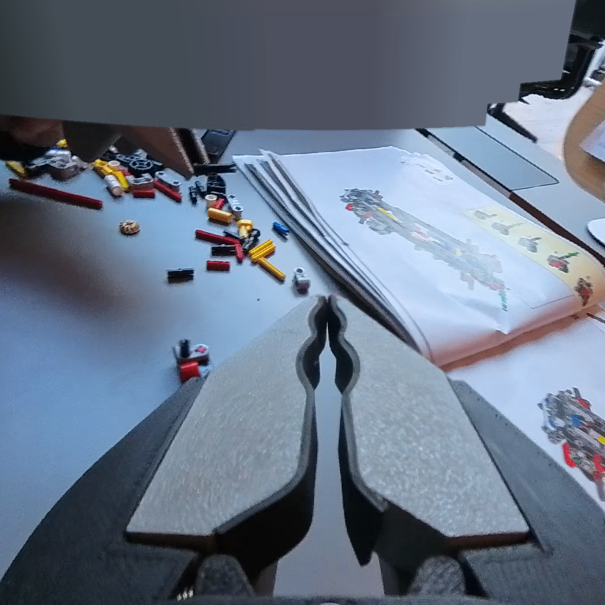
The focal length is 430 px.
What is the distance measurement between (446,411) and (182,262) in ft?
0.76

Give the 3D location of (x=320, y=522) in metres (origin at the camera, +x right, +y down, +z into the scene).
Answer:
(0.008, 0.095, 0.175)

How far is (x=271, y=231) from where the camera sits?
12.96 inches

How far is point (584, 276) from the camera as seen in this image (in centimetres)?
30.5

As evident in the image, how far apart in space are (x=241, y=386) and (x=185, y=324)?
16.2 cm

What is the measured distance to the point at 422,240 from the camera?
1.097ft

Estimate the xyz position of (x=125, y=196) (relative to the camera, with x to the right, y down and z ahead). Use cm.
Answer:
(-12.7, -7.5, 32.9)

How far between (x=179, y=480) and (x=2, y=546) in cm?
13.4

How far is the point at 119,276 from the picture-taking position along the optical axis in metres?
0.27

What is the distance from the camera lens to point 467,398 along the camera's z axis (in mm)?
87

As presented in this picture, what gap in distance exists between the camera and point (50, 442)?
18.5cm

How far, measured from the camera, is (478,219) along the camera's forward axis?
0.37 meters

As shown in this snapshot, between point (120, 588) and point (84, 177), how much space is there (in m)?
0.34

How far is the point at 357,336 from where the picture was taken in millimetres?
110

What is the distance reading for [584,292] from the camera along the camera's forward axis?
0.30m

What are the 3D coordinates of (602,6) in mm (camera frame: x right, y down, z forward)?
(1017, -987, 1464)
